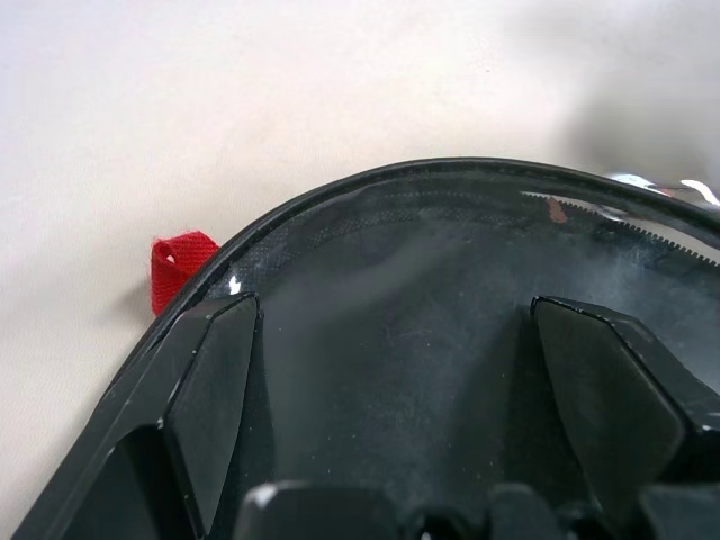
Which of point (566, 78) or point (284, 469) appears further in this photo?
point (566, 78)

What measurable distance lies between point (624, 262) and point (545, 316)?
3.4 cm

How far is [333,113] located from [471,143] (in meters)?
0.05

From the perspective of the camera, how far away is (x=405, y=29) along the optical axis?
205 millimetres

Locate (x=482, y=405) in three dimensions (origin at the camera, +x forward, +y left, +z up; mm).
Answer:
(93, -26, -28)

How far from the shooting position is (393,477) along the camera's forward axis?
86 mm

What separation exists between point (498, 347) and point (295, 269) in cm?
5.3

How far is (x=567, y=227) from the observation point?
122 mm

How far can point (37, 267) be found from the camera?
123 millimetres

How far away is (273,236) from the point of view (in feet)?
0.38

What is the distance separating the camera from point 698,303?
0.350 ft

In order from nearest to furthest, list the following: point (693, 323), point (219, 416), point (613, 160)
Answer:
point (219, 416) → point (693, 323) → point (613, 160)

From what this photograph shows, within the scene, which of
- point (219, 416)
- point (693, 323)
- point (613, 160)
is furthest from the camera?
point (613, 160)

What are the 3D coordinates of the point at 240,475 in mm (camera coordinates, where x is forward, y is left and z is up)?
(85, 23, -40)

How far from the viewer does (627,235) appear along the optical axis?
118 mm

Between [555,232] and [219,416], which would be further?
[555,232]

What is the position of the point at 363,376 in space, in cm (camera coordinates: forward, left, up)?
(9.8, -0.1, -2.3)

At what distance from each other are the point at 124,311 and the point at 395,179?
8.2 centimetres

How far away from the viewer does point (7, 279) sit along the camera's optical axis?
12.0 cm

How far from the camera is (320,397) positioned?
0.10 m

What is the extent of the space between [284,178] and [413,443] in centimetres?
9.7

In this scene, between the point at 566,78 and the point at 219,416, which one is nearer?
the point at 219,416

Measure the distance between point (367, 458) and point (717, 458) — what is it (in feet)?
0.18
